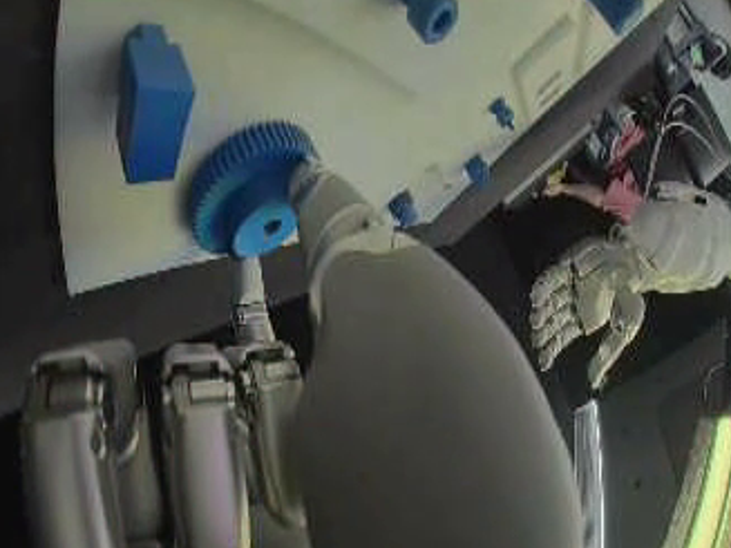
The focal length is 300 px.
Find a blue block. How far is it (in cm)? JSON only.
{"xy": [155, 99], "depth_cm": 4.7}
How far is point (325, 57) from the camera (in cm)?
8.5
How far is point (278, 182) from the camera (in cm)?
11.0
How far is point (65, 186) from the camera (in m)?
0.069
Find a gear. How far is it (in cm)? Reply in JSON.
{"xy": [255, 191], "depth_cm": 10.8}
